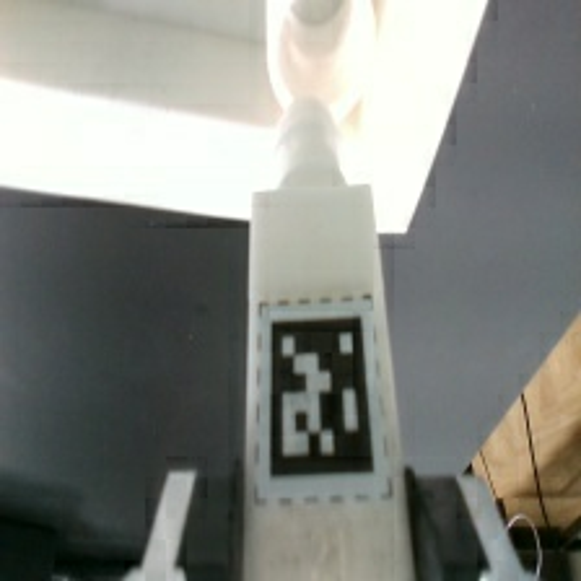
(1) Can you see whether the spot at (x=426, y=439) or the spot at (x=566, y=73) is farther from the camera?
Solution: the spot at (x=426, y=439)
(2) If you stretched a string from the spot at (x=507, y=494) straight to the spot at (x=299, y=320), how long would it be (millimetres)?
Solution: 2421 millimetres
(3) Need to know if the spot at (x=507, y=494) is further from the camera than the spot at (x=146, y=418). (Y/N)
Solution: Y
(4) is the spot at (x=535, y=452) further away than 4000 millimetres from cam
(Y/N)
Solution: N
(5) Distance between the spot at (x=22, y=374) and the spot at (x=146, y=418) please
I need it in millimetres.
Solution: 77 millimetres
(6) How much distance separates the camera from the spot at (x=299, y=320) (millimetres)?
Solution: 81 millimetres
(7) How far is the spot at (x=22, y=374) from me, looking through this camera (millimetres)?
Solution: 255 millimetres
